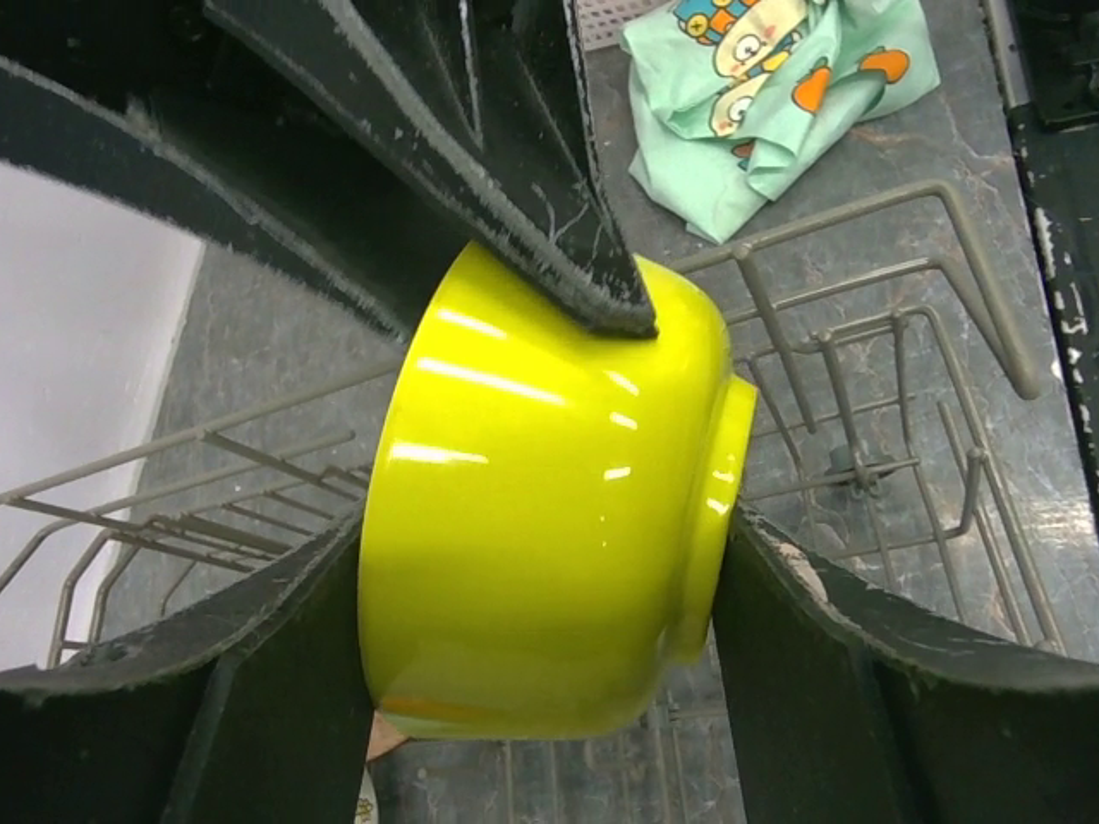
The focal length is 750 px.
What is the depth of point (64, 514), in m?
0.341
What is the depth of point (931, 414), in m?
0.408
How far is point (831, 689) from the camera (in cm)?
8.0
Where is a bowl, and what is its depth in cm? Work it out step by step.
Position in the image: (565, 436)
Endpoints: (374, 468), (725, 536)
Span in pixels = sqrt((725 - 374)^2 + (536 - 468)^2) = 358 px
Real span ≈ 5.8 cm
Distance from the camera = focal length * real span / span in pixels = 750 * 5.8 / 358 = 12.2 cm
